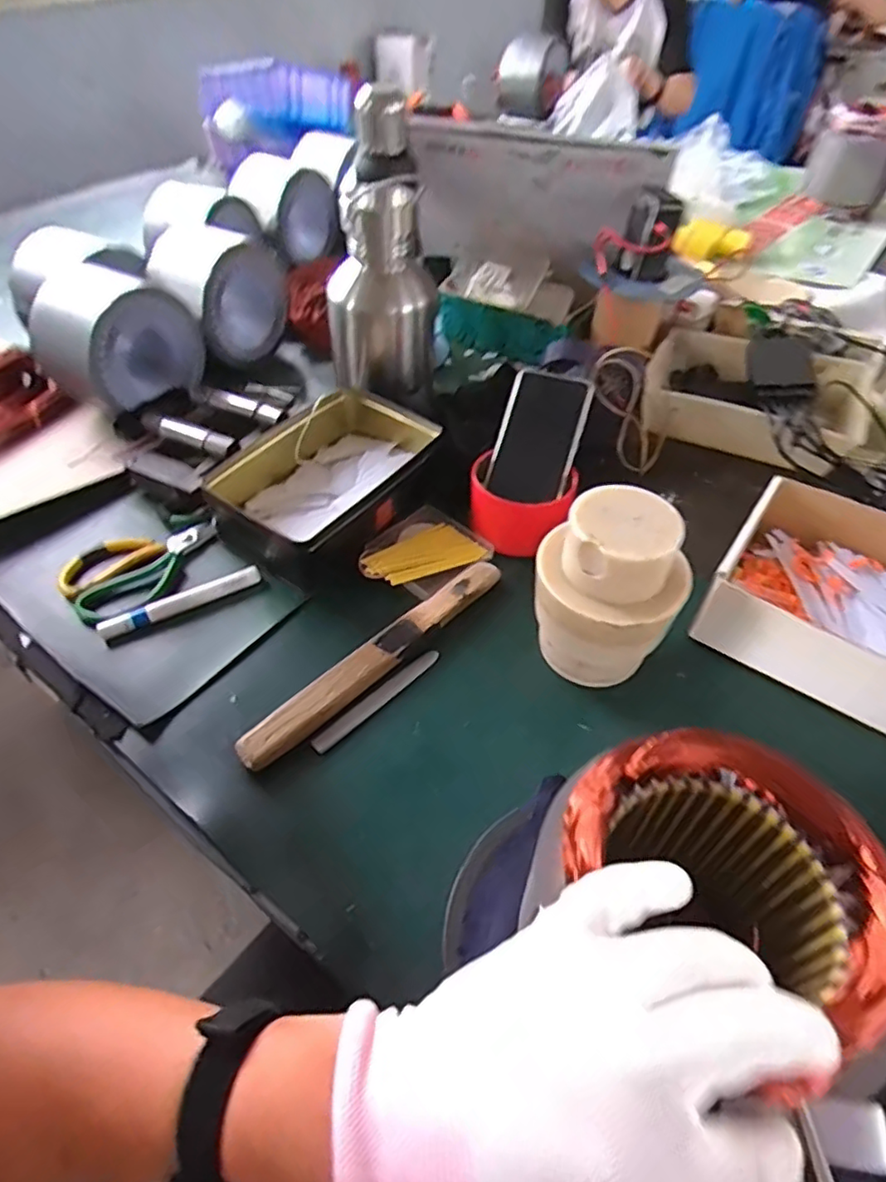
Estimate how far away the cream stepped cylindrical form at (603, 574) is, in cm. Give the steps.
Opposite edges: (612, 484), (612, 686)
Actual size across the line of sight ~ 15.9 cm
Apparent size = 686 - 484 = 202 px
Focal length ~ 620 px
Distance from the camera = focal length * actual size / apparent size = 620 * 15.9 / 202 = 48.8 cm
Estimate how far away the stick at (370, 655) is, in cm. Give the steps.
Opposite edges: (242, 763), (496, 566)
Actual size across the line of sight ~ 26.9 cm
Apparent size = sqrt((496 - 242)**2 + (763 - 566)**2) = 321 px
Distance from the camera = focal length * actual size / apparent size = 620 * 26.9 / 321 = 52.0 cm
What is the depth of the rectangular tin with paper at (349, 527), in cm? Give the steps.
Opposite edges: (244, 556), (402, 409)
Actual size across the line of sight ~ 22.1 cm
Apparent size = sqrt((402 - 244)**2 + (556 - 409)**2) = 216 px
Distance from the camera = focal length * actual size / apparent size = 620 * 22.1 / 216 = 63.4 cm
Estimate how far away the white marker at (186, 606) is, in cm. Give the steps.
Opposite edges: (98, 635), (260, 573)
Actual size across the line of sight ~ 15.8 cm
Apparent size = sqrt((260 - 98)**2 + (635 - 573)**2) = 173 px
Distance from the camera = focal length * actual size / apparent size = 620 * 15.8 / 173 = 56.6 cm
